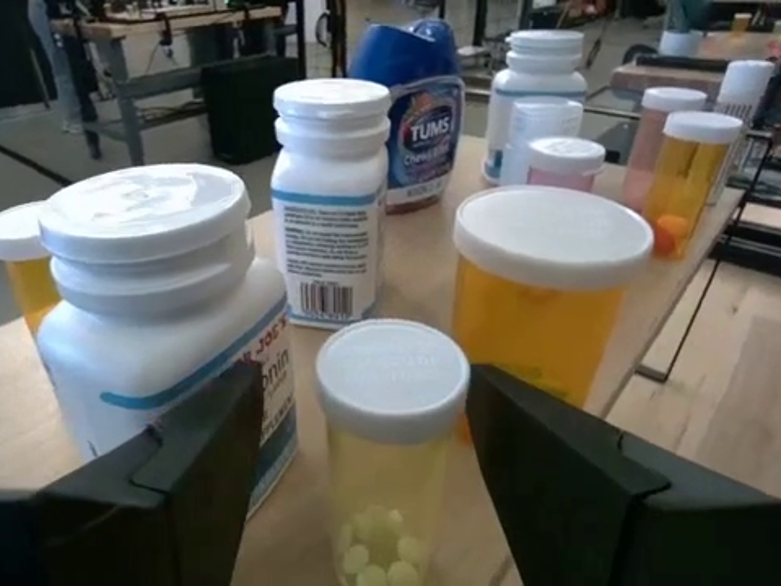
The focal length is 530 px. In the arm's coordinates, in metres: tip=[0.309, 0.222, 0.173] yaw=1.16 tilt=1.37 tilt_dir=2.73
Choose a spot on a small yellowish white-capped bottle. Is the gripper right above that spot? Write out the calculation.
Small yellowish white-capped bottle: at (392, 391)
Where the gripper would land: (376, 389)
Error right in the picture ≈ 0.001 m
Error up in the picture ≈ -0.017 m
Picture right, in the arm's axes = (cos(yaw), sin(yaw)) = (cos(1.16), sin(1.16)) = (0.399, 0.917)
Picture up, in the arm's axes = (-sin(yaw), cos(yaw)) = (-0.917, 0.399)
Move = error right * picture right + error up * picture up = 0.001 * (0.399, 0.917) + (-0.017) * (-0.917, 0.399) = (0.016, -0.006) m
New position = tip + move = (0.309, 0.222) + (0.016, -0.006) = (0.325, 0.216) m
Length of the move = sqrt(0.016^2 + (-0.006)^2) = 0.017 m
Lined up (within 0.02 m)? 0.017 < 0.02, so yes
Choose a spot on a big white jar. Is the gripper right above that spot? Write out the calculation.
Big white jar: at (153, 310)
Where the gripper would land: (376, 389)
Error right in the picture ≈ -0.037 m
Error up in the picture ≈ -0.012 m (as if seen from straight overhead; perspective puts the point's pixel above the landing spot)
Picture right, in the arm's axes = (cos(yaw), sin(yaw)) = (cos(1.16), sin(1.16)) = (0.399, 0.917)
Picture up, in the arm's axes = (-sin(yaw), cos(yaw)) = (-0.917, 0.399)
Move = error right * picture right + error up * picture up = -0.037 * (0.399, 0.917) + (-0.012) * (-0.917, 0.399) = (-0.004, -0.039) m
New position = tip + move = (0.309, 0.222) + (-0.004, -0.039) = (0.305, 0.183) m
Length of the move = sqrt((-0.004)^2 + (-0.039)^2) = 0.039 m
Lined up (within 0.02 m)? 0.039 >= 0.02, so no
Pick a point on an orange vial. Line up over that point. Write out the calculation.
Orange vial: at (552, 301)
Where the gripper would land: (376, 389)
Error right in the picture ≈ 0.039 m
Error up in the picture ≈ 0.015 m
Picture right, in the arm's axes = (cos(yaw), sin(yaw)) = (cos(1.16), sin(1.16)) = (0.399, 0.917)
Picture up, in the arm's axes = (-sin(yaw), cos(yaw)) = (-0.917, 0.399)
Move = error right * picture right + error up * picture up = 0.039 * (0.399, 0.917) + 0.015 * (-0.917, 0.399) = (0.002, 0.042) m
New position = tip + move = (0.309, 0.222) + (0.002, 0.042) = (0.311, 0.264) m
Length of the move = sqrt(0.002^2 + 0.042^2) = 0.042 m
Already lined up (within 0.02 m)? 0.042 >= 0.02, so no
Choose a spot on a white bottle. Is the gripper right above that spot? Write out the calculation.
White bottle: at (327, 196)
Where the gripper would land: (376, 389)
Error right in the picture ≈ -0.010 m
Error up in the picture ≈ 0.082 m
Picture right, in the arm's axes = (cos(yaw), sin(yaw)) = (cos(1.16), sin(1.16)) = (0.399, 0.917)
Picture up, in the arm's axes = (-sin(yaw), cos(yaw)) = (-0.917, 0.399)
Move = error right * picture right + error up * picture up = -0.010 * (0.399, 0.917) + 0.082 * (-0.917, 0.399) = (-0.079, 0.024) m
New position = tip + move = (0.309, 0.222) + (-0.079, 0.024) = (0.230, 0.246) m
Length of the move = sqrt((-0.079)^2 + 0.024^2) = 0.083 m
Lined up (within 0.02 m)? 0.083 >= 0.02, so no
